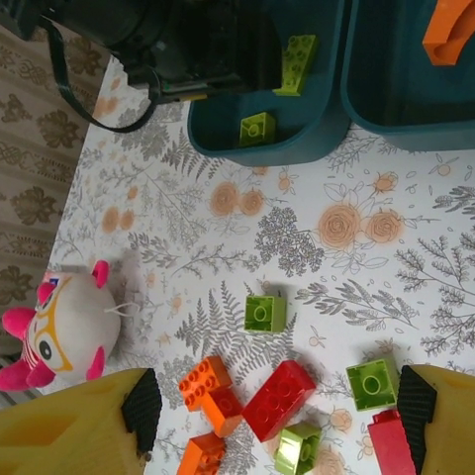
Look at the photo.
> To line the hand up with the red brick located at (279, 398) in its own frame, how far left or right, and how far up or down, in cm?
0.4 centimeters right, then 18.5 centimeters down
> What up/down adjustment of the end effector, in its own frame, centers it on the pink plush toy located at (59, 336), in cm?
20.7 centimeters down
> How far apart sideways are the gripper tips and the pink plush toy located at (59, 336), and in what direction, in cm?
23.7 centimeters left
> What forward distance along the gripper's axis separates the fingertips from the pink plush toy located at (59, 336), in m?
roughly 0.270 meters
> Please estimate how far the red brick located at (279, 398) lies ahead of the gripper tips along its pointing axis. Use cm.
roughly 16.4 centimeters
